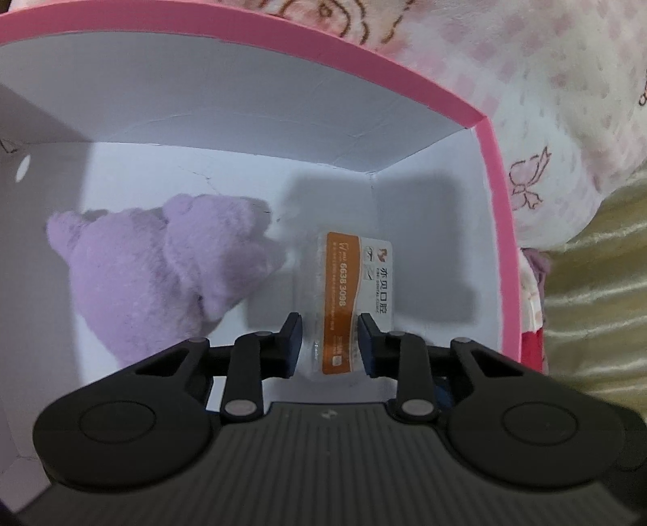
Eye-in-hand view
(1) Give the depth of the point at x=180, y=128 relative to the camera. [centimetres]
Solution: approx. 14.3 centimetres
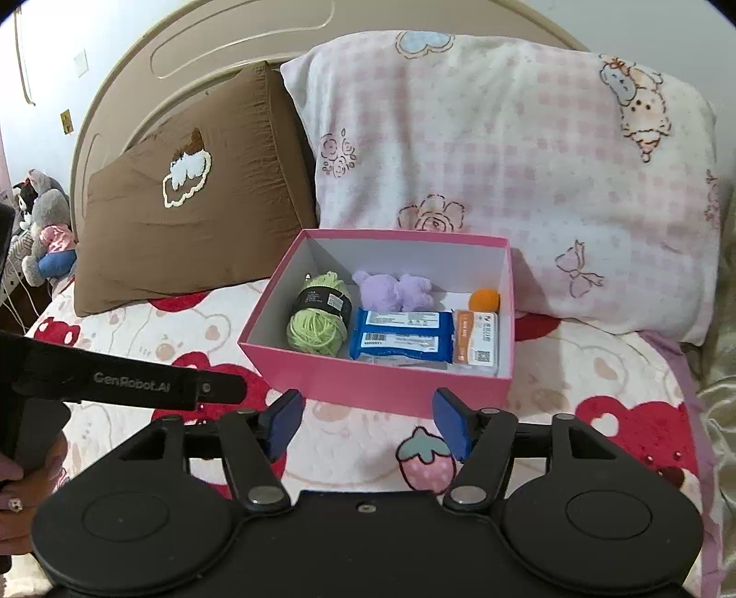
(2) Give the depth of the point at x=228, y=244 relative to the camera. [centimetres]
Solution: approx. 53.1 centimetres
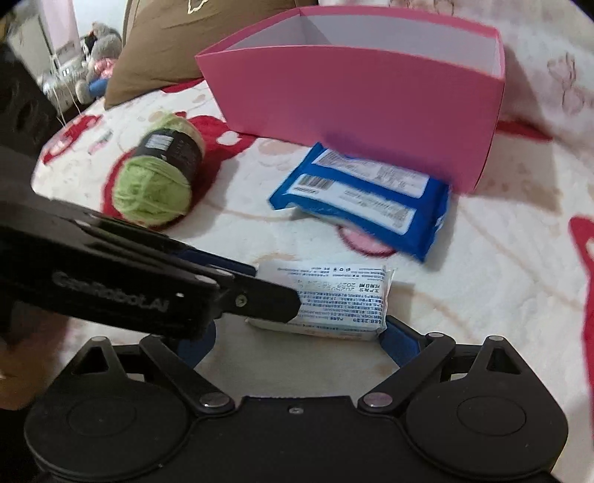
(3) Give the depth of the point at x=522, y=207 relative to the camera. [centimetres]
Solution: approx. 17.0 centimetres
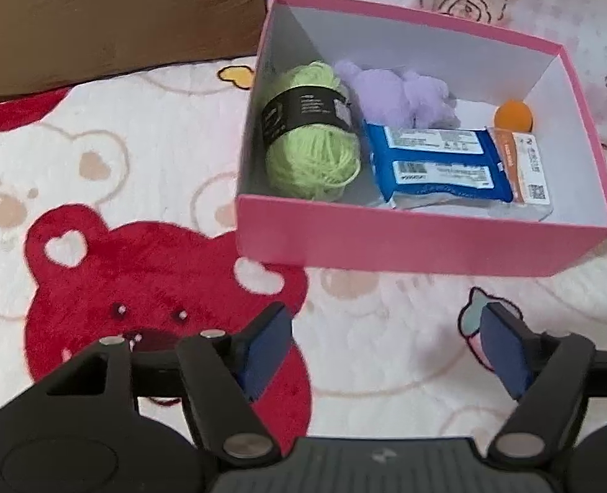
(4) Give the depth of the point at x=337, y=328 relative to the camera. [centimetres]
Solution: approx. 35.9 centimetres
